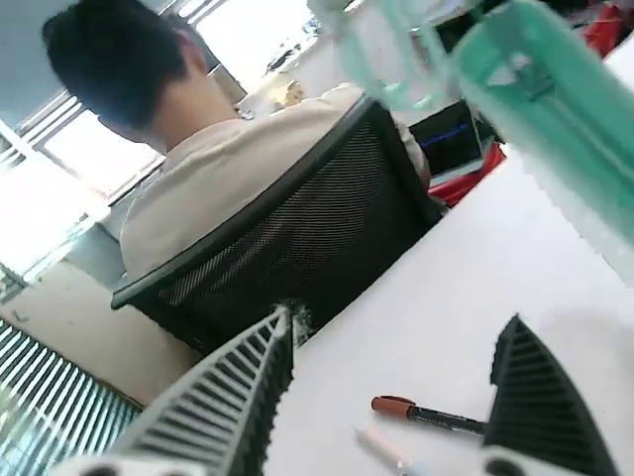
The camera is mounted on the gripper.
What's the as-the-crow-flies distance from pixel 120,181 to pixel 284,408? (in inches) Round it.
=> 98
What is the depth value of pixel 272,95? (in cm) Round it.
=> 271
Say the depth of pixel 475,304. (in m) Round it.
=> 0.40
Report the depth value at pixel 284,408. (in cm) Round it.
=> 53
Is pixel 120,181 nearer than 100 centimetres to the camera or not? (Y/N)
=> N
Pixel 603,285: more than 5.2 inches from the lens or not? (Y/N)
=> Y
